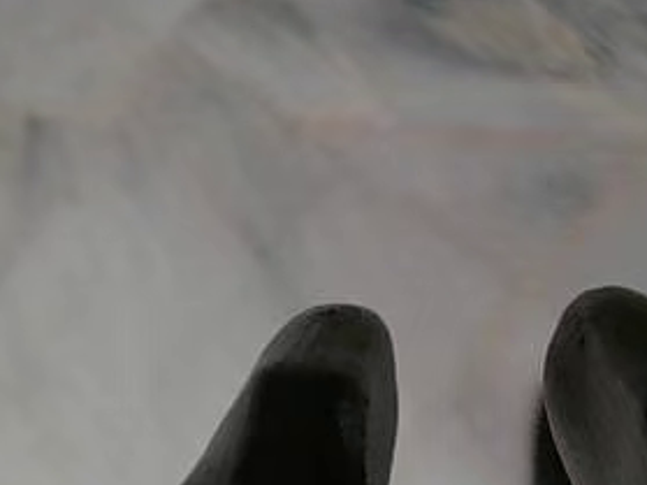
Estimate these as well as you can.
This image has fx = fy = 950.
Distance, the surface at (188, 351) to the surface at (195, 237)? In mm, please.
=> 83
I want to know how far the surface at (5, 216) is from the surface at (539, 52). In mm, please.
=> 426
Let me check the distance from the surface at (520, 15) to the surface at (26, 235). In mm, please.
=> 409
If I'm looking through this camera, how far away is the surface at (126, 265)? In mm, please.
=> 717
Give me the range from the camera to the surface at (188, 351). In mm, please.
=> 699
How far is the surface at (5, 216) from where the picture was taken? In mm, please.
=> 757
